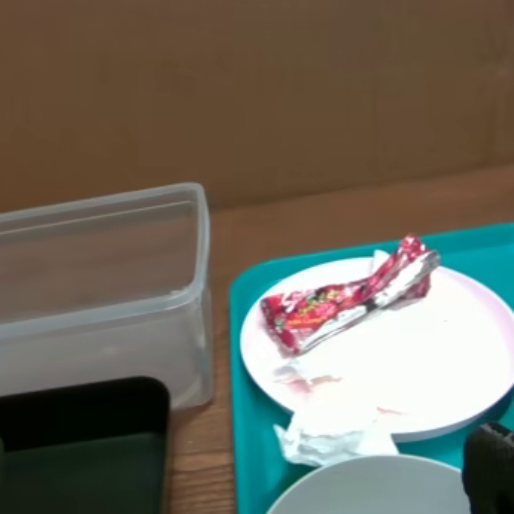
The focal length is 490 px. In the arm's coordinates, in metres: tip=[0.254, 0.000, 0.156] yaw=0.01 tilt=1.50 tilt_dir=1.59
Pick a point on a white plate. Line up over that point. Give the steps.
White plate: at (440, 347)
Spot straight below the gripper: below the picture
Error right in the picture ~ 0.120 m
Error up in the picture ~ 0.197 m
Picture right, in the arm's axes = (cos(yaw), sin(yaw)) = (cos(0.01), sin(0.01)) = (1.000, 0.010)
Picture up, in the arm's axes = (-sin(yaw), cos(yaw)) = (-0.010, 1.000)
Move = error right * picture right + error up * picture up = 0.120 * (1.000, 0.010) + 0.197 * (-0.010, 1.000) = (0.118, 0.198) m
Goal = tip + move = (0.254, 0.000) + (0.118, 0.198) = (0.372, 0.198) m
Length of the move = sqrt(0.118**2 + 0.198**2) = 0.230 m
Already lined up (within 0.02 m)? 0.230 >= 0.02, so no
